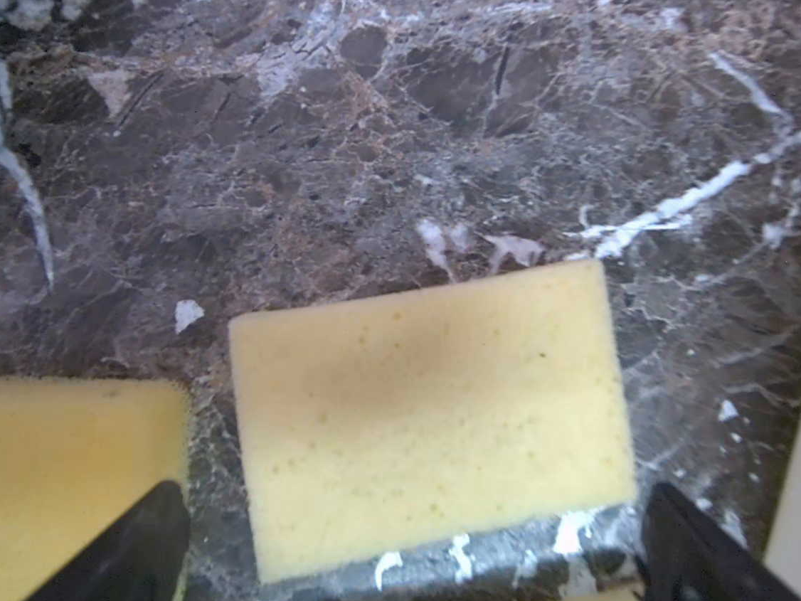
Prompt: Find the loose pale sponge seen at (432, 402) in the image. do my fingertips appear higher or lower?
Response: The fingertips are lower in the image.

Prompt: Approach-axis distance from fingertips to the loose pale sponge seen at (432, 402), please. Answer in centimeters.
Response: Close to 4.3 centimeters.

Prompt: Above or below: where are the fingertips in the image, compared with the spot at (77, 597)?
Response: The fingertips appear above the spot at (77, 597) in the image.

